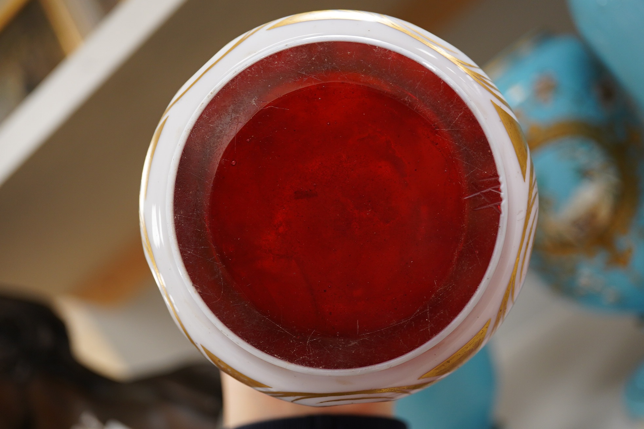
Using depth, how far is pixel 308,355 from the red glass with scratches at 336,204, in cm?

Close to 4.5 centimeters.

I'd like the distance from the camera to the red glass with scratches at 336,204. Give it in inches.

8.4 inches or so.

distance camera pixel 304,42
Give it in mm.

Maybe 221 millimeters.

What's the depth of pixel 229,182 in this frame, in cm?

Depth: 21.8 centimeters.

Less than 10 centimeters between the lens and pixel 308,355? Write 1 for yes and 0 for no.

0

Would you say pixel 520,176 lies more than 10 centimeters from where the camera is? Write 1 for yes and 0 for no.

1

